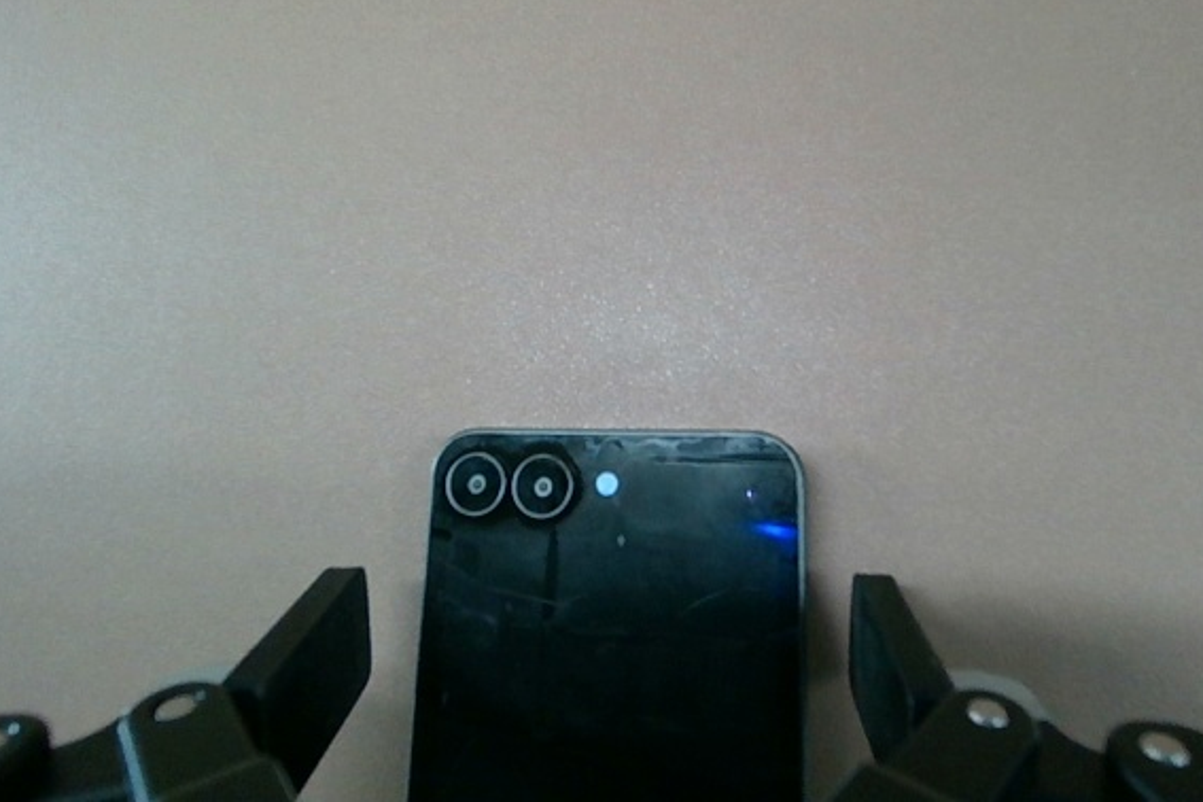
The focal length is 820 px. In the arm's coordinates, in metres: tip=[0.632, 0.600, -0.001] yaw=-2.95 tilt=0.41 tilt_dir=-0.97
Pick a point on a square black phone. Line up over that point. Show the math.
Square black phone: pixel (614, 635)
Going straight down, the gripper lands at: (617, 595)
Gap right in the picture ≈ 0.001 m
Gap up in the picture ≈ -0.006 m
Picture right, in the arm's axes = (cos(yaw), sin(yaw)) = (cos(-2.95), sin(-2.95)) = (-0.982, -0.190)
Picture up, in the arm's axes = (-sin(yaw), cos(yaw)) = (0.190, -0.982)
Move = gap right * picture right + gap up * picture up = 0.001 * (-0.982, -0.190) + (-0.006) * (0.190, -0.982) = (-0.002, 0.006) m
Target = tip + move = (0.632, 0.600) + (-0.002, 0.006) = (0.630, 0.606) m
Length of the move = sqrt((-0.002)^2 + 0.006^2) = 0.006 m
Lined up already (within 0.02 m)? 0.006 < 0.02, so yes
